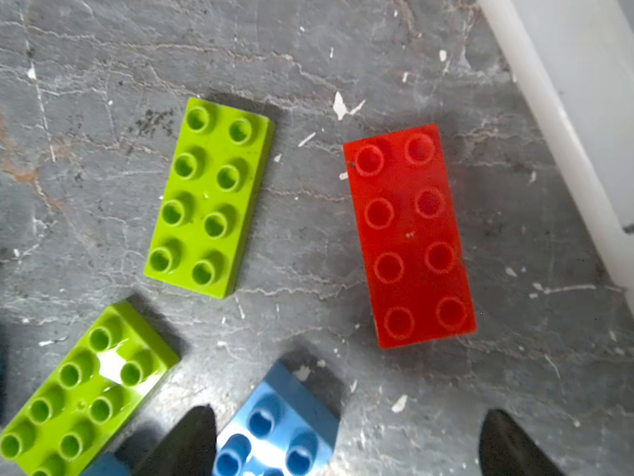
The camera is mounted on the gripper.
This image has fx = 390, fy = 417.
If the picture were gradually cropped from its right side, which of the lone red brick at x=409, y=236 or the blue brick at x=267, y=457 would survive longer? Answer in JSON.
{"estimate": "the blue brick"}
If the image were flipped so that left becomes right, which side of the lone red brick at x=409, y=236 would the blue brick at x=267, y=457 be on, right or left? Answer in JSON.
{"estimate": "right"}
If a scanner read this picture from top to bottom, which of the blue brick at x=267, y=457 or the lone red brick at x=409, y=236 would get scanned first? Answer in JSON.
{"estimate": "the lone red brick"}
